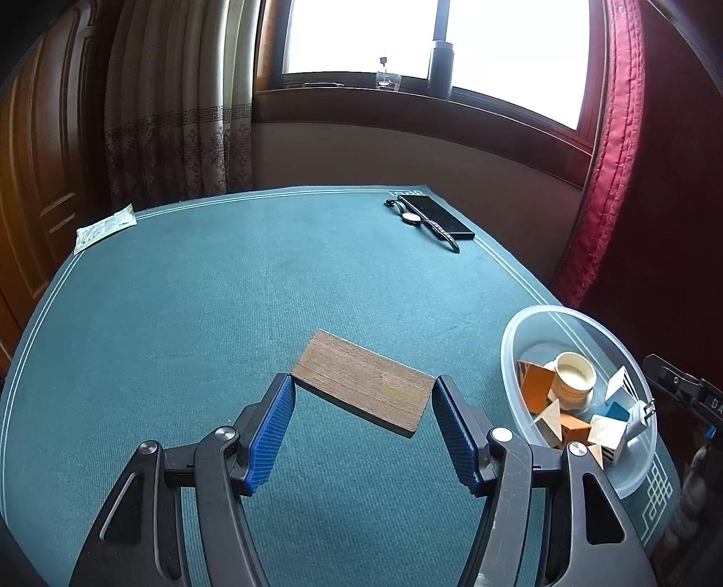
> distance camera the glossy black phone seen at (425, 207)
[cm] Tell me briefly.
The distance between the lens and the glossy black phone seen at (425, 207) is 48.9 centimetres.
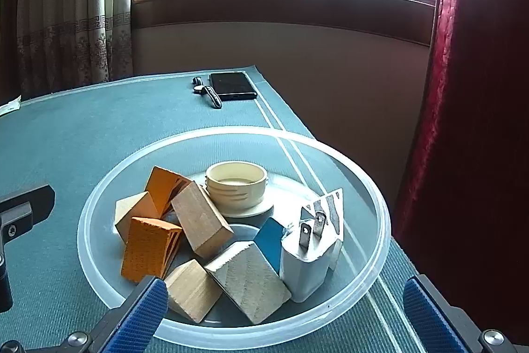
> distance camera the cream cup seen at (234, 186)
[cm] Tell me briefly.
The distance between the lens and the cream cup seen at (234, 186) is 21.0 centimetres.
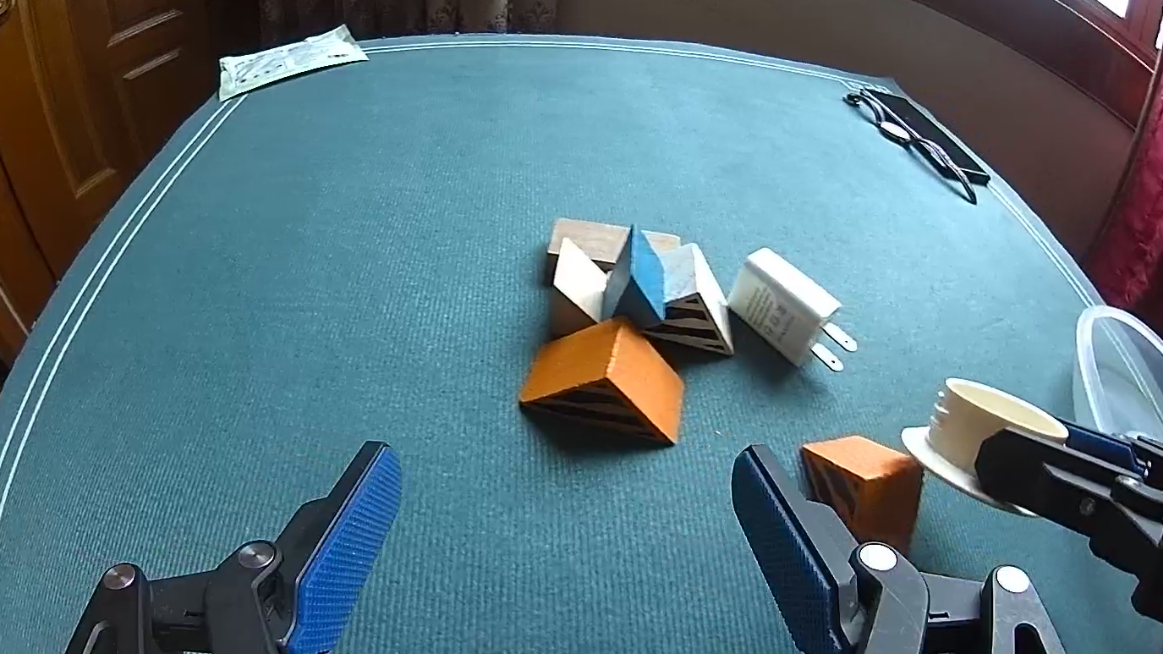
> distance camera the blue block seen at (635, 290)
[cm] Tell me briefly.
The distance between the lens and the blue block seen at (635, 290) is 17.4 centimetres.
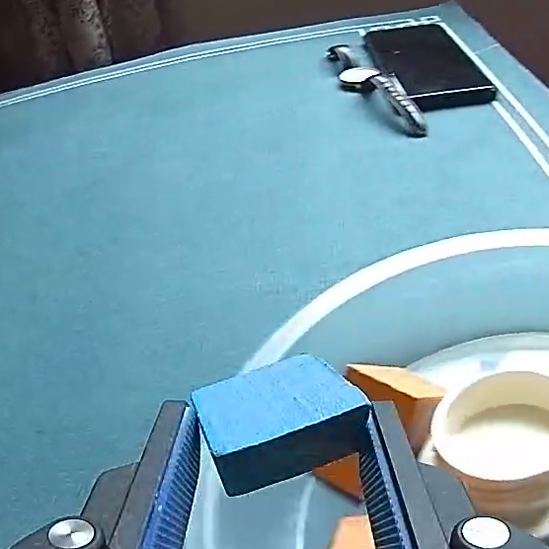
> distance camera the blue block seen at (272, 423)
[cm] Tell me briefly.
The distance between the lens and the blue block seen at (272, 423) is 11.5 centimetres.
